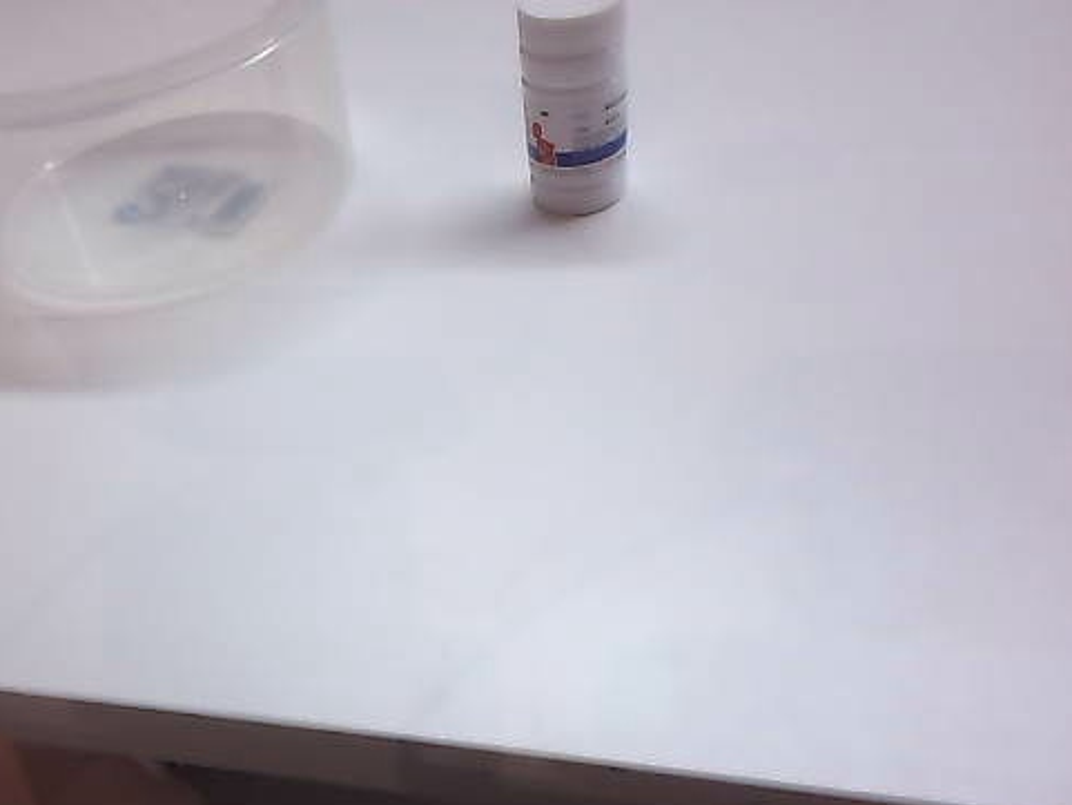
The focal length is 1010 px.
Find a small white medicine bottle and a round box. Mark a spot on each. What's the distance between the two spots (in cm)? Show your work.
Small white medicine bottle: pixel (573, 110), depth ≈ 31.5 cm
Round box: pixel (130, 170), depth ≈ 31.6 cm
Offset across the image ≈ 13.9 cm
Depth offset = 31.6 - 31.5 = 0.1 cm
Straight-line distance = sqrt(offset across the image^2 + depth offset^2) = sqrt(13.9^2 + 0.1^2) = 13.9 cm
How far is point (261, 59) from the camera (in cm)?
30.7
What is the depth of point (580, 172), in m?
0.329
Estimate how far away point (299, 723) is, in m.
0.222
